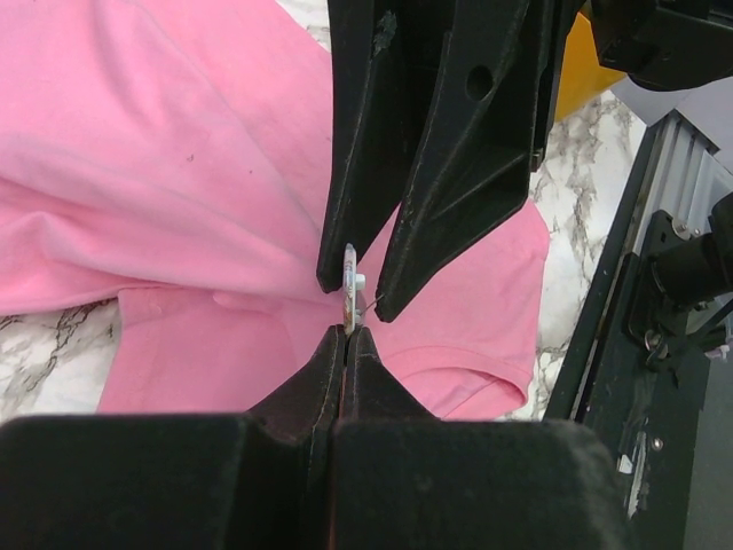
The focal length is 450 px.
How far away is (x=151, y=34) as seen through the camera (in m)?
0.346

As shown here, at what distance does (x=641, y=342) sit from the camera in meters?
0.434

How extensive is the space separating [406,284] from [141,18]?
13.51 inches

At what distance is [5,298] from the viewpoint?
0.245 metres

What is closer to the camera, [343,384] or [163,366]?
[343,384]

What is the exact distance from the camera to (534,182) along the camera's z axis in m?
0.469

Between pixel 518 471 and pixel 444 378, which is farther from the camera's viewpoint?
pixel 444 378

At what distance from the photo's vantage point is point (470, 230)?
17.5 centimetres

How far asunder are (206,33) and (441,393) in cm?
34.6

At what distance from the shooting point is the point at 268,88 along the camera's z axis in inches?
14.63

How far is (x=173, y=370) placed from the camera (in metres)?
0.266

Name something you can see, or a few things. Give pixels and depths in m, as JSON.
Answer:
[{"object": "brooch", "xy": [349, 285], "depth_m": 0.142}]

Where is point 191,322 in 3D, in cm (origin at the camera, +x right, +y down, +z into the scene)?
(-11.1, 2.6, 28.0)

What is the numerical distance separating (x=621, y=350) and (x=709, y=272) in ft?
0.372

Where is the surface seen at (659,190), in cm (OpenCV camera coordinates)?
(36.7, -11.4, 56.2)

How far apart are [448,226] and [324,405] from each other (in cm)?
9.8

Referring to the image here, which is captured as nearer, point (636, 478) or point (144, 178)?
point (144, 178)

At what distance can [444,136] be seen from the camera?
0.136 metres
